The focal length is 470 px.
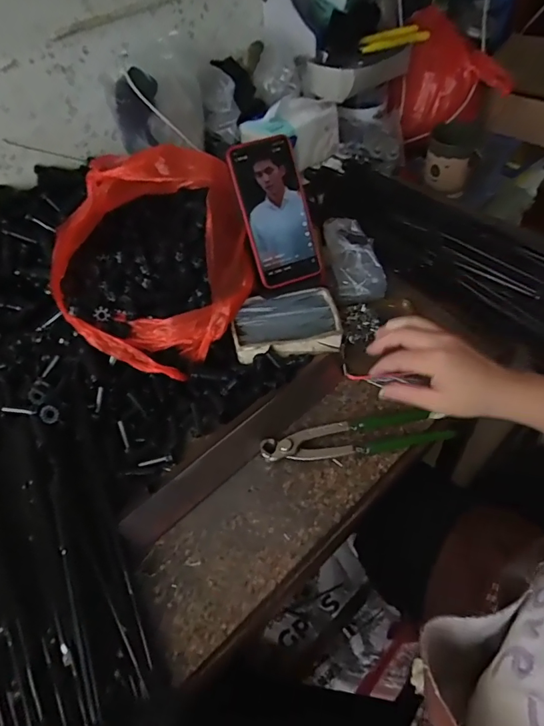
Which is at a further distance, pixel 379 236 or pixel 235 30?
pixel 235 30

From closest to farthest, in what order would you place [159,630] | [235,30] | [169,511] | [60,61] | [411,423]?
[159,630], [169,511], [411,423], [60,61], [235,30]

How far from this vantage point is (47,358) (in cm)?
54.4

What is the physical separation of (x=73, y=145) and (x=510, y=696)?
2.727 feet

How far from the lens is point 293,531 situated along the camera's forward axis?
0.445 metres

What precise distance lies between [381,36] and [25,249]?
25.98 inches

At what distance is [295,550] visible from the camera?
17.10 inches

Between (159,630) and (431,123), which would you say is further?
(431,123)

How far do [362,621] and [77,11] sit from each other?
126.4cm

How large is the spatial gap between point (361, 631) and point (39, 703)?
0.895m

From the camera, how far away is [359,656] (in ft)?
3.400

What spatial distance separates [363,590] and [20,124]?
1114 millimetres

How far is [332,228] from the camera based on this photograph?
2.085 feet

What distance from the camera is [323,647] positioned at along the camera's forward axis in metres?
1.045

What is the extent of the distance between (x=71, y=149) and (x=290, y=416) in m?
0.554

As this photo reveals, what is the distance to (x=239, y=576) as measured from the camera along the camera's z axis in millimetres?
421

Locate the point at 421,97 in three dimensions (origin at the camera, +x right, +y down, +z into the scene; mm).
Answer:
(269, -478, 846)

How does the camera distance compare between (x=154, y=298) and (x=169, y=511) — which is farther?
(x=154, y=298)

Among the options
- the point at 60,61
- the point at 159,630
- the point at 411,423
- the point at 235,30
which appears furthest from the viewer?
the point at 235,30

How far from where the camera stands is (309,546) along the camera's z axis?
17.20 inches

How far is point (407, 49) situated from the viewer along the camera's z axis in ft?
2.605

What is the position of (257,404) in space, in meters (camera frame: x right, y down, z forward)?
(-0.016, 0.047, 0.528)

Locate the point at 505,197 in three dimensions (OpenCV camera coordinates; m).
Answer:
(0.468, -0.332, 0.943)
